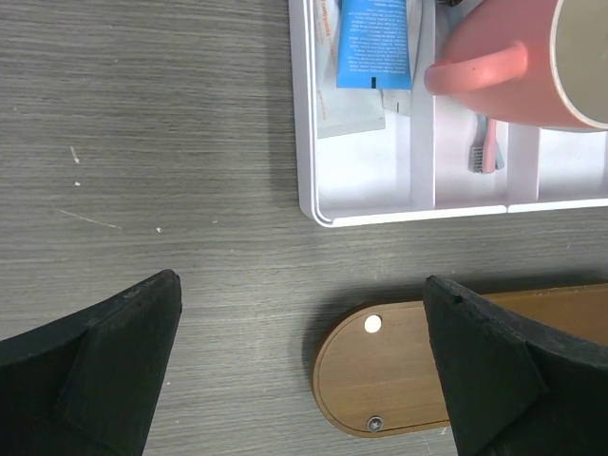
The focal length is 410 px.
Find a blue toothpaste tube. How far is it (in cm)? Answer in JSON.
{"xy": [373, 40], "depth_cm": 23.2}
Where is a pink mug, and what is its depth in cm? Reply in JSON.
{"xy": [538, 68], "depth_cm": 17.8}
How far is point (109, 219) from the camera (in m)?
0.260
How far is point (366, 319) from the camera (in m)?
0.279
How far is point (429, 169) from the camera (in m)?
0.272
